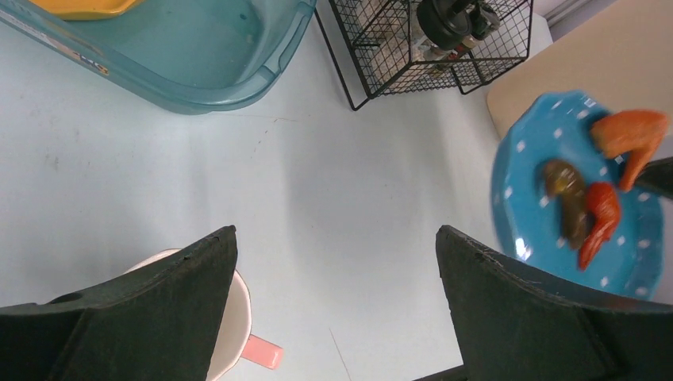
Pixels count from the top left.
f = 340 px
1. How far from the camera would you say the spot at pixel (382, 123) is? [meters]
0.476 m
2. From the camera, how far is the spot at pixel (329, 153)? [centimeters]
41.9 cm
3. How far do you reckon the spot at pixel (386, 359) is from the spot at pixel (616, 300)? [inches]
14.0 in
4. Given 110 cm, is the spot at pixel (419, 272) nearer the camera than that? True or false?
True
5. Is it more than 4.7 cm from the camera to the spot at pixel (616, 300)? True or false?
True
